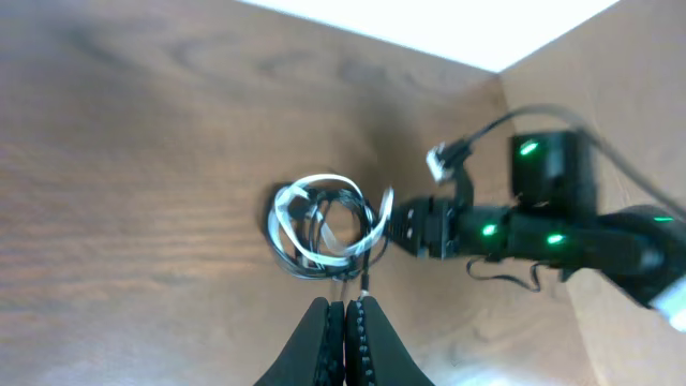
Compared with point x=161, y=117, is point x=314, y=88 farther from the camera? Yes.
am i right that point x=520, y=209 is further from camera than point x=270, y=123 No.
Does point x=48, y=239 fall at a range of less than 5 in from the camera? No.
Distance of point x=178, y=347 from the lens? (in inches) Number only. 12.4
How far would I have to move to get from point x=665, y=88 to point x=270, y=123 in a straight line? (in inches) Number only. 29.5
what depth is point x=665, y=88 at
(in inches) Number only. 26.0
